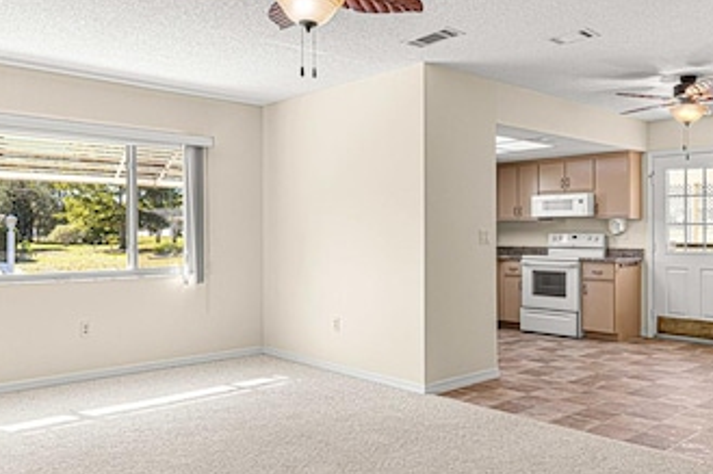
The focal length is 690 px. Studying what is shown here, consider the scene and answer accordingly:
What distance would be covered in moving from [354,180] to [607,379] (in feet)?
8.80

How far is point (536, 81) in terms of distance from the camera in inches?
222

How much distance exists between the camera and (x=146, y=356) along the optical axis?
6156 millimetres

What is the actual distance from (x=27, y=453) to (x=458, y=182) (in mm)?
3379

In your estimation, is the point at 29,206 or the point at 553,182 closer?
the point at 29,206

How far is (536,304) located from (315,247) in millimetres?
3305

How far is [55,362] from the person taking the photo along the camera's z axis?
5.69 meters

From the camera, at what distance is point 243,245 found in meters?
6.74

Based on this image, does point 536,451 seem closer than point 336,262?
Yes

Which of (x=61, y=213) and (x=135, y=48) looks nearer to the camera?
(x=135, y=48)

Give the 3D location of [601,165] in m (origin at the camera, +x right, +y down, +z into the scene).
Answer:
(2.89, -0.84, 7.82)

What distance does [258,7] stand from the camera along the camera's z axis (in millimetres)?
3885

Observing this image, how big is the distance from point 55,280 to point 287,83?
2.45m

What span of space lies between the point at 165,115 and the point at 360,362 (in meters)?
2.76

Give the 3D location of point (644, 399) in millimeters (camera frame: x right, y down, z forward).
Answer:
(2120, 1193, 4863)

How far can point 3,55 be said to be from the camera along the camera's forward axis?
5.11 meters

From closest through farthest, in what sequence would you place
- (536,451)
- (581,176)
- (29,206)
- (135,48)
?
(536,451) < (135,48) < (29,206) < (581,176)

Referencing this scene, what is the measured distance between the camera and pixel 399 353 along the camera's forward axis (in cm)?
533

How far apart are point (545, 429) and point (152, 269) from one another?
3729 millimetres

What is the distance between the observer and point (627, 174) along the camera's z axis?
758 centimetres

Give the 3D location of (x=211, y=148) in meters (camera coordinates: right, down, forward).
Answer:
(-1.32, -0.83, 6.50)

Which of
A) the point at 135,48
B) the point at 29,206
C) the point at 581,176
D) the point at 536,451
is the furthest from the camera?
the point at 581,176

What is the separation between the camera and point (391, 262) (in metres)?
5.39
